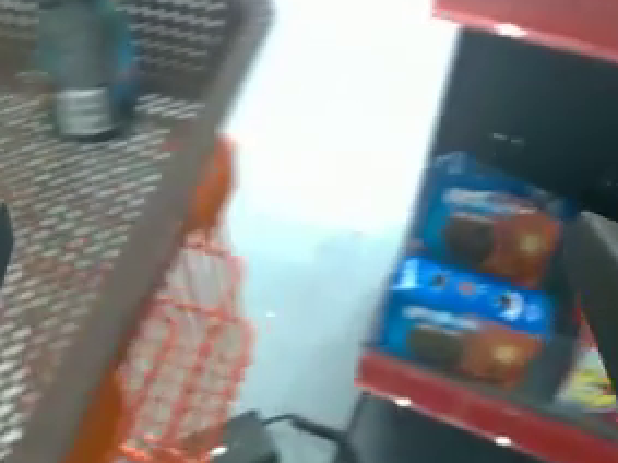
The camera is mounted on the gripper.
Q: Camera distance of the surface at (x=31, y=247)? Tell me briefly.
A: Roughly 39.2 centimeters.
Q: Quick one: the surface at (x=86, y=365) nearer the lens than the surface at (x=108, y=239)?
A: Yes.
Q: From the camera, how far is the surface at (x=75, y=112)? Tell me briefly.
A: Looks like 41.6 centimeters.
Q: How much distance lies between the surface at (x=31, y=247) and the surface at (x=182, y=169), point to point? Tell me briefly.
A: roughly 11.2 centimeters
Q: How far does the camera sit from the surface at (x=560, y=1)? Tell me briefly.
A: 38.7 centimeters from the camera.
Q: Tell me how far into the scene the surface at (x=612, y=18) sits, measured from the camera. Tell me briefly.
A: About 38.5 centimeters from the camera.
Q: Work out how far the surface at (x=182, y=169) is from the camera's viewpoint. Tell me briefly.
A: Roughly 34.9 centimeters.
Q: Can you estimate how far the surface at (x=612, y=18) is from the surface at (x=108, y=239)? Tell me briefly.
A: Approximately 29.0 centimeters.
